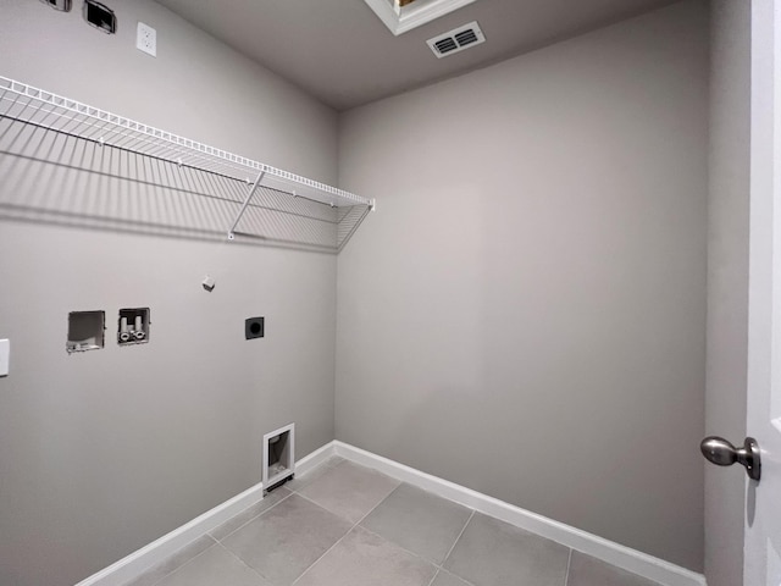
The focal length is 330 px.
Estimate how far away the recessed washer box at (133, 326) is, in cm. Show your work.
Endpoints: (133, 308), (133, 344)
Actual size: about 15.4 cm
Size in pixels = 344 - 308 = 36 px
Depth = focal length * actual size / size in pixels = 330 * 15.4 / 36 = 141.2 cm
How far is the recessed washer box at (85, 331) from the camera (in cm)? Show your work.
Endpoints: (85, 310), (85, 351)
Actual size: about 16.4 cm
Size in pixels = 351 - 310 = 41 px
Depth = focal length * actual size / size in pixels = 330 * 16.4 / 41 = 132.0 cm
